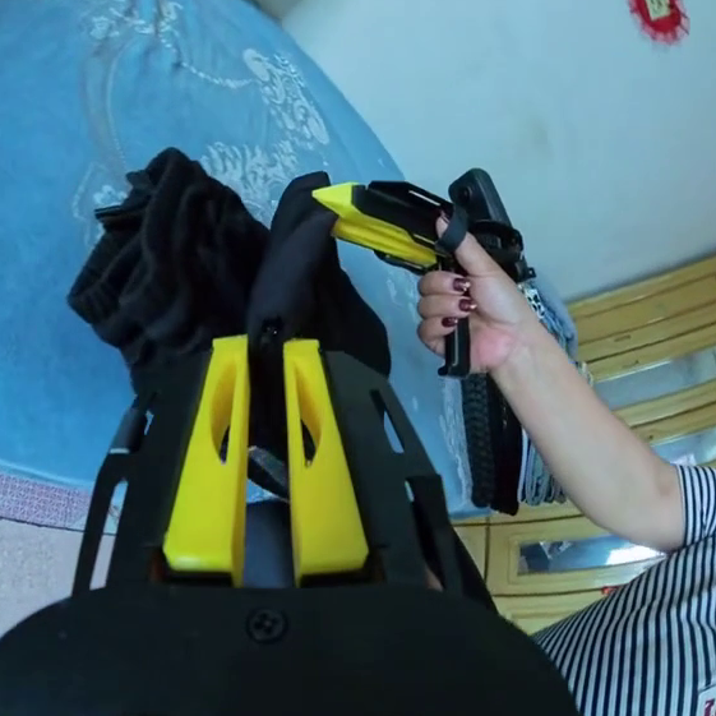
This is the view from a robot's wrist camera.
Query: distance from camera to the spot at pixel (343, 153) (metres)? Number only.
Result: 0.971
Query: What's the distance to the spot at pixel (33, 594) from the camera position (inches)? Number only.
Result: 22.7
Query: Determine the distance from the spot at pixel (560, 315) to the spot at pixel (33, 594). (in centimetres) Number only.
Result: 276.2
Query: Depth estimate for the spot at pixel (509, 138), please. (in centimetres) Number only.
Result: 139.5
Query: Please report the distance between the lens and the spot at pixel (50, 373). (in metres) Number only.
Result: 0.226
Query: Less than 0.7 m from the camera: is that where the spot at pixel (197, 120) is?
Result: yes
